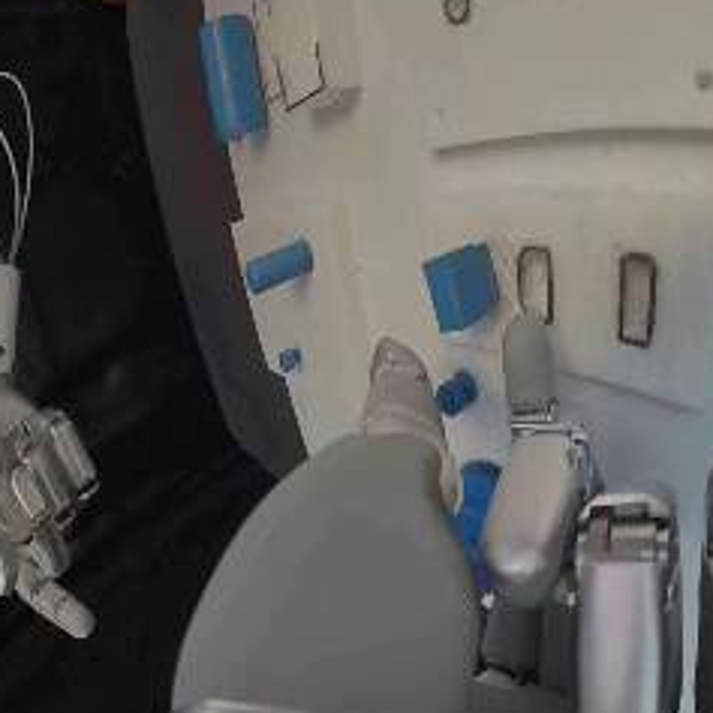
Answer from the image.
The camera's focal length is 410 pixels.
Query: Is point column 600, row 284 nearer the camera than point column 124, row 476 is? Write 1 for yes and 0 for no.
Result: 1
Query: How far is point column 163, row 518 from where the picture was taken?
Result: 108.7 cm
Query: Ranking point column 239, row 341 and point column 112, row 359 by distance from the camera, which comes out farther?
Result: Point column 112, row 359
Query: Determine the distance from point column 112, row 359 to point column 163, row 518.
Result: 37.6 cm
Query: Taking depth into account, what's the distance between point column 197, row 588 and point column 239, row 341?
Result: 61.2 cm
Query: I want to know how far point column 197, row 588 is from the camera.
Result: 84.6 cm
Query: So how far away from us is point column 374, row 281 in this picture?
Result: 22.4 cm
